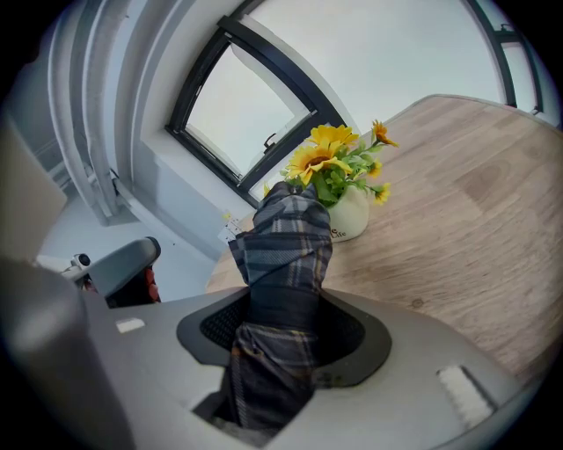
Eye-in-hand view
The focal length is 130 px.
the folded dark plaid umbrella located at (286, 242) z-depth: 9 cm
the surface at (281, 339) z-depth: 7 cm
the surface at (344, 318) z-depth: 7 cm
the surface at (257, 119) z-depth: 77 cm
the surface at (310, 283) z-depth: 9 cm
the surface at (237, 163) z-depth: 105 cm
